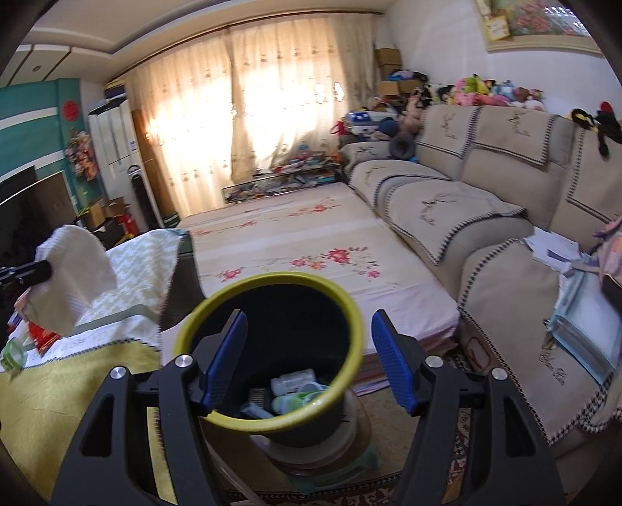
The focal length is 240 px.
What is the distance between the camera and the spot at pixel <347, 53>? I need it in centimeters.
Roughly 197.2 cm
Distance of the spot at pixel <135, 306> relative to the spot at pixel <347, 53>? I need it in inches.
Roughly 117.3 in
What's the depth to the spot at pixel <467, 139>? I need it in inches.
Roughly 46.0 in
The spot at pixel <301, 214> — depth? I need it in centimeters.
Roughly 181.7 cm
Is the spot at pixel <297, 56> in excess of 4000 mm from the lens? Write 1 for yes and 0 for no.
0
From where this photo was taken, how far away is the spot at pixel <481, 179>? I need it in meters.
Roughly 1.080 m
